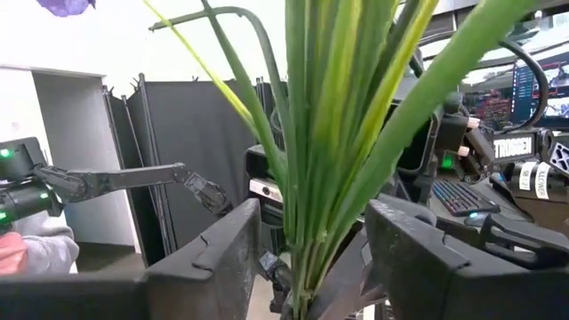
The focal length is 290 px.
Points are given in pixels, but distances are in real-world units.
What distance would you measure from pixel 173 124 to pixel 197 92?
12.81 inches

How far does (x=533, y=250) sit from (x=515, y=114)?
145.7 centimetres

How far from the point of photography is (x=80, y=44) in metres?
2.943

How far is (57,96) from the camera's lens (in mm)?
3012

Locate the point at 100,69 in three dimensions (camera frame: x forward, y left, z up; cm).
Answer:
(308.5, 206.1, 97.7)

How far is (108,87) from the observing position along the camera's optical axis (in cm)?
230.2

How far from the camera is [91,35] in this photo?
9.895 feet

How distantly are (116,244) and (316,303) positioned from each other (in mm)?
4063

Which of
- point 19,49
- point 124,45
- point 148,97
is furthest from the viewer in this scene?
point 124,45

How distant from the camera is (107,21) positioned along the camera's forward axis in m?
3.064

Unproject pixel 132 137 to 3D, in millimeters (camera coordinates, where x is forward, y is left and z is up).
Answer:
(2358, 1297, 186)

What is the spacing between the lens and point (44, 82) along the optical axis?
9.604 ft

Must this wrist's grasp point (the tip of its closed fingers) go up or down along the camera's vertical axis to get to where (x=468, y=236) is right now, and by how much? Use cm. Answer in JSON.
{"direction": "down", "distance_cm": 2.4}

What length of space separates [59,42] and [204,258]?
12.314 feet

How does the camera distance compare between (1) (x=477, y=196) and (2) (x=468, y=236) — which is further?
(1) (x=477, y=196)

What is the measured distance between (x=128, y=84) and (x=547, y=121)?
2589 mm

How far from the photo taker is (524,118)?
1209mm

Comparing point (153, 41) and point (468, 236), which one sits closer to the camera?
point (468, 236)

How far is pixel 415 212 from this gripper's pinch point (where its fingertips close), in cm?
6.2

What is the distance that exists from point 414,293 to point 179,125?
2.261 m

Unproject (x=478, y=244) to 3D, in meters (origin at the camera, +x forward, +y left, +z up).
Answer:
(0.150, -0.099, -0.044)

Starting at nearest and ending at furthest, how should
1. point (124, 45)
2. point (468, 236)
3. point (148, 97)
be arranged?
1. point (468, 236)
2. point (148, 97)
3. point (124, 45)

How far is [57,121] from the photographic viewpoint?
9.904 feet

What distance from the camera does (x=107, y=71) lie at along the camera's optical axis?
3.138 meters

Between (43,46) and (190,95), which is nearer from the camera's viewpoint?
(190,95)

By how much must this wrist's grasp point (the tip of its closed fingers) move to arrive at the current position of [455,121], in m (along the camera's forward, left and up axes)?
(0.060, -0.088, 0.041)

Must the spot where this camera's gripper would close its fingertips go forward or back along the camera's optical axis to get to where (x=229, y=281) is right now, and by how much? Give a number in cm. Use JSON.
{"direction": "back", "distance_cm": 4.1}
